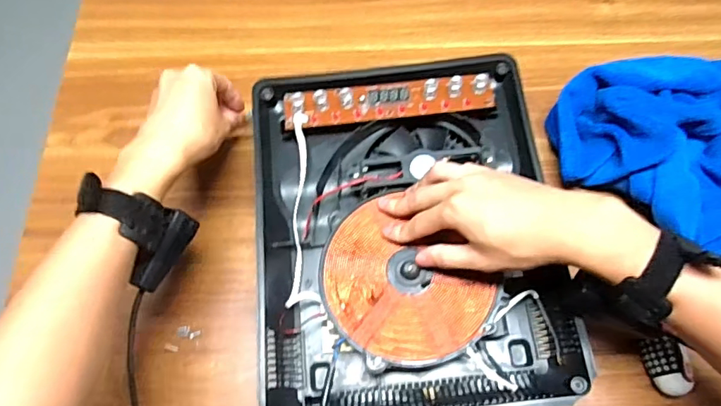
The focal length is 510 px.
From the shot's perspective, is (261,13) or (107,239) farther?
(261,13)

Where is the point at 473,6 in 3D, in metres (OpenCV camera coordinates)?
(0.141, -0.243, 0.632)

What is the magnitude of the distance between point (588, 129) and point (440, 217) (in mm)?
206

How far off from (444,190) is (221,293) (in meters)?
0.247

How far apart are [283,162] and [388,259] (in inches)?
6.00

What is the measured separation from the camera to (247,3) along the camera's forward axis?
2.116ft

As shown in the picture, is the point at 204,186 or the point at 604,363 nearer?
the point at 604,363

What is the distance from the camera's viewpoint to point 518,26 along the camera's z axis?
618mm

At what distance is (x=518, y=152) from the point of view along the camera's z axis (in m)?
0.509

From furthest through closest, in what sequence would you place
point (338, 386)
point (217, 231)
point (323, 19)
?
point (323, 19)
point (217, 231)
point (338, 386)

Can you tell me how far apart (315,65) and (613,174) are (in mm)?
339

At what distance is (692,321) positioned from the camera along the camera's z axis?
0.322m

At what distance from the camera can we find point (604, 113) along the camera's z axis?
0.489 metres

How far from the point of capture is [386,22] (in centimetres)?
61.3

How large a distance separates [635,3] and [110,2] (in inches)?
25.22

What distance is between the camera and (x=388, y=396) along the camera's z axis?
1.464 feet

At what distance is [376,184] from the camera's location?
1.616ft

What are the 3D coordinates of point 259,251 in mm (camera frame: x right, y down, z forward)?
(-90, 44, 460)

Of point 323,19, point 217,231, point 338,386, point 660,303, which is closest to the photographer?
point 660,303

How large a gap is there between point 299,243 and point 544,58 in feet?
1.191

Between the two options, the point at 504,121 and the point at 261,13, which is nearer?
the point at 504,121

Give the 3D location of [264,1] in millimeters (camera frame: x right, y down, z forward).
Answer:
(-119, -250, 643)

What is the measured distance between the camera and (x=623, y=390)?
449 mm
